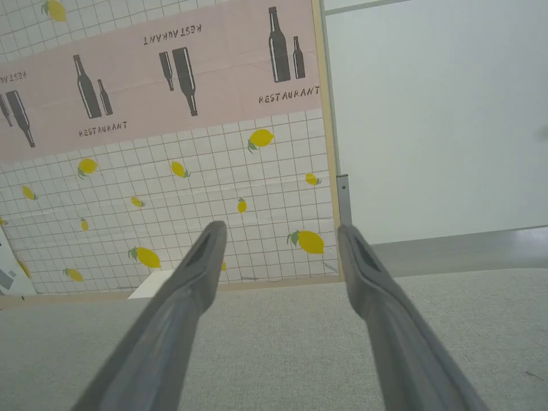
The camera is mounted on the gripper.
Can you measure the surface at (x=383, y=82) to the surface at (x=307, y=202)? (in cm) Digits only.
45
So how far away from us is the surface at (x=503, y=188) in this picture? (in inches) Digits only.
37
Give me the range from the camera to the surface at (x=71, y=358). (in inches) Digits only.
13
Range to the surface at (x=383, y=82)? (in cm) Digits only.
88
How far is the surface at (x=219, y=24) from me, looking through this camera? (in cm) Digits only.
73
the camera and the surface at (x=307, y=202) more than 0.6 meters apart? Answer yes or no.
yes
